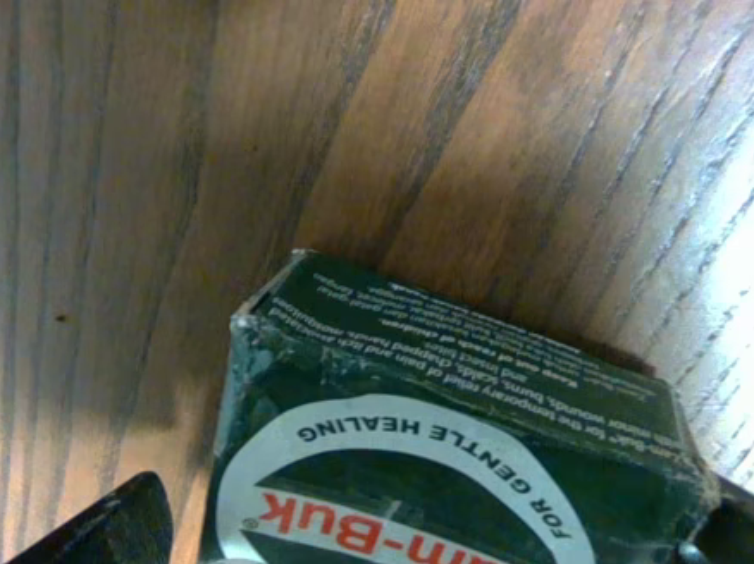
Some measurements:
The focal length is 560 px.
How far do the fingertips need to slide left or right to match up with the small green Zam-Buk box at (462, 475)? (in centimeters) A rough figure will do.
right by 1 centimeter
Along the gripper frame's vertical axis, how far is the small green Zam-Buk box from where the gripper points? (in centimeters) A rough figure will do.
up by 2 centimeters
